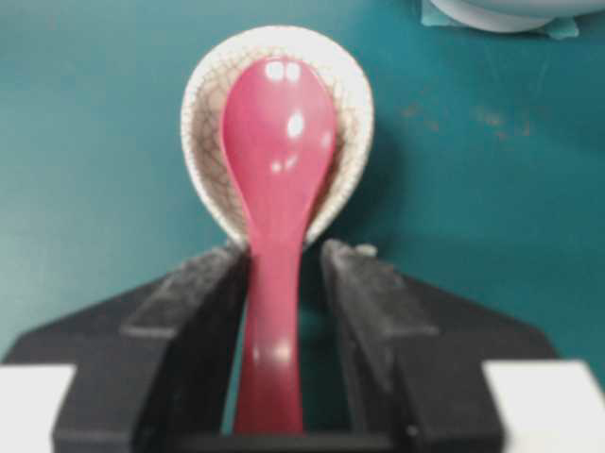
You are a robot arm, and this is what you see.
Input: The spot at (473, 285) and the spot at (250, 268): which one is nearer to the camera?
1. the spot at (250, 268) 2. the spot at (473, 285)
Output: 1. the spot at (250, 268)
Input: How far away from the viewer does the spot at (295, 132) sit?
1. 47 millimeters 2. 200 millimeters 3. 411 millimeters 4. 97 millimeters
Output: 2. 200 millimeters
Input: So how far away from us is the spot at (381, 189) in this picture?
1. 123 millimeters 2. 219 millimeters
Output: 2. 219 millimeters
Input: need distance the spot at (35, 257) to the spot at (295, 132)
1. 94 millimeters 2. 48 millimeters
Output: 1. 94 millimeters
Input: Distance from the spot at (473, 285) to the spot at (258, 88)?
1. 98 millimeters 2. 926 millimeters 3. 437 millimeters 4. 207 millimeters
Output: 1. 98 millimeters
